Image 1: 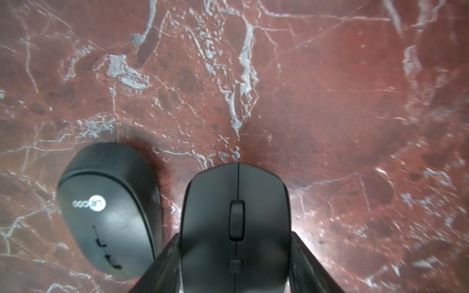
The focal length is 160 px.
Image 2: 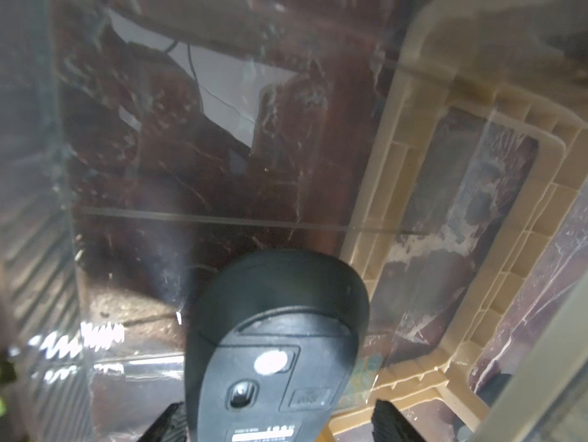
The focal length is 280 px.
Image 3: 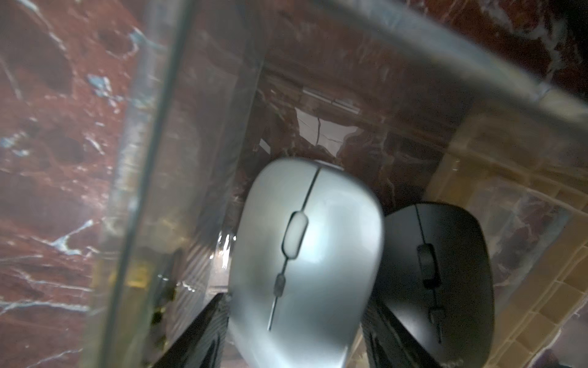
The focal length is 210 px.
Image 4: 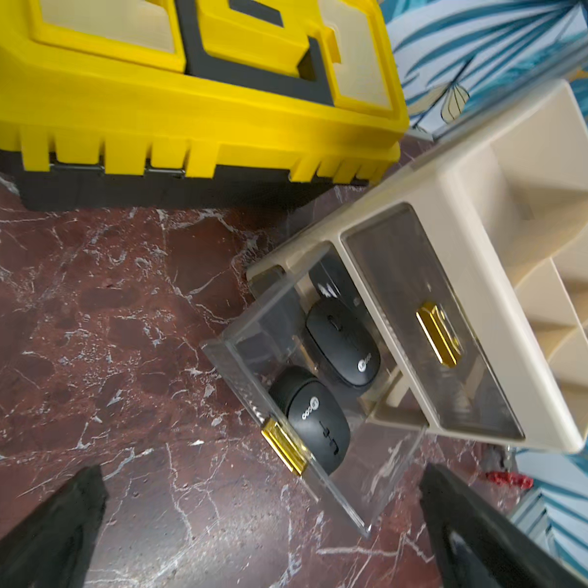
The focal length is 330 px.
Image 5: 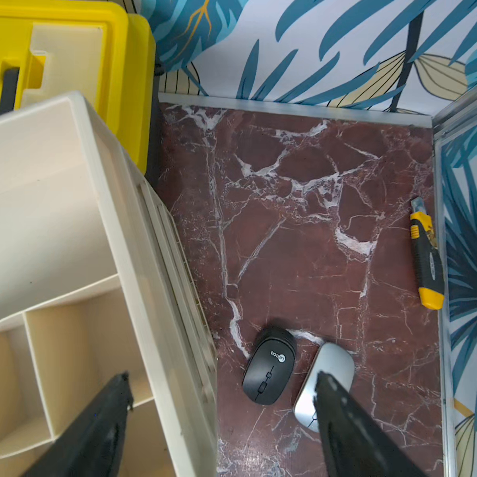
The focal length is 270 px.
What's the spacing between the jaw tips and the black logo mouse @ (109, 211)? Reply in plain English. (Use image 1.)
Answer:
Distance from the fingertips to the black logo mouse @ (109, 211): 3.1 in.
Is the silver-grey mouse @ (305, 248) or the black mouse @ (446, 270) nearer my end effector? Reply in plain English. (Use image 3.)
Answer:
When the silver-grey mouse @ (305, 248) and the black mouse @ (446, 270) are compared by distance to the fingertips, the closer is the silver-grey mouse.
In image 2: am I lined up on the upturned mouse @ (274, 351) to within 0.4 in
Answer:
No.
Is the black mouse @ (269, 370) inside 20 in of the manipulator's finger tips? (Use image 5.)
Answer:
Yes.
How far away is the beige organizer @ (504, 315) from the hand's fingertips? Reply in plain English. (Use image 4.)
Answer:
The separation between the fingertips and the beige organizer @ (504, 315) measures 7.5 in.
